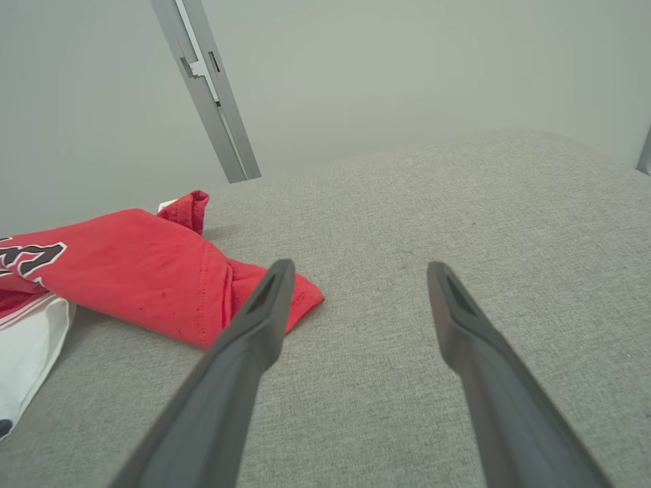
Prompt: How long would a straight line from the surface at (175, 226) to the surface at (277, 335) be in meters? No need to be exact. Answer in JSON.
Response: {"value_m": 0.21}

Prompt: Camera distance of the surface at (465, 79) in meters? No need to be exact. Answer in JSON.
Response: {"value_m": 0.66}

Prompt: How far does the camera sit from the surface at (268, 105) in meters? No need to be exact. Answer in JSON.
Response: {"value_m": 0.68}

Prompt: Which object has the greater depth, the surface at (365, 426) or the surface at (175, 226)? Answer in JSON.
Response: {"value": "surface at (175, 226)"}

Prompt: How far away from the viewer does the surface at (186, 316) sit in meters? No need to be exact. Answer in JSON.
Response: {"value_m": 0.22}

